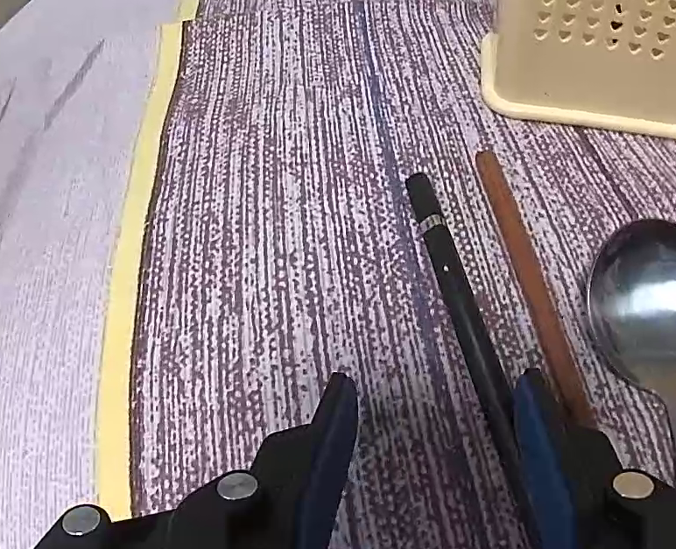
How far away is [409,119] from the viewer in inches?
7.55

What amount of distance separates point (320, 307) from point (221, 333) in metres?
0.029

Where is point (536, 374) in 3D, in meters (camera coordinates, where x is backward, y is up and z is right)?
(-0.107, -0.022, 0.042)

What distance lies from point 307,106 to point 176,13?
4.82 inches

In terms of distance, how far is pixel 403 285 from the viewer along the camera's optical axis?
0.499 feet

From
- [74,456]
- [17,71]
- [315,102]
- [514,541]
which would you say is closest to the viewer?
[514,541]

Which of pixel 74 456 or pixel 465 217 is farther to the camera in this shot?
pixel 465 217

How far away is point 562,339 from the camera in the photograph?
0.136 metres

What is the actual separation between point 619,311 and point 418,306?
0.055 metres

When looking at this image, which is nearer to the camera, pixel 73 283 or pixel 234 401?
pixel 234 401

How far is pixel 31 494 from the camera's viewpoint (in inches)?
4.91

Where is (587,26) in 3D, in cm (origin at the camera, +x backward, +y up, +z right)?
(-15.2, 8.4, 8.1)

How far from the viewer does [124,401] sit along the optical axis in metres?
0.139

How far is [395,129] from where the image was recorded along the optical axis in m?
0.189

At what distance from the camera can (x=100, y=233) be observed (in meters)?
0.173

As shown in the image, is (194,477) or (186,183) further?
(186,183)

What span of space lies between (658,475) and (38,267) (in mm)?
201

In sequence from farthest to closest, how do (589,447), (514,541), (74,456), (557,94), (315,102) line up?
1. (315,102)
2. (557,94)
3. (74,456)
4. (514,541)
5. (589,447)

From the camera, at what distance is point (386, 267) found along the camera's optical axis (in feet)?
0.512

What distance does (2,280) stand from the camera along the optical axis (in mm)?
167

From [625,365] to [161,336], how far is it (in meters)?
0.128

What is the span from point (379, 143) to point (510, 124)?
0.165 ft

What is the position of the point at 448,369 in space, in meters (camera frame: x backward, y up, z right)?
(-0.137, -0.025, 0.028)
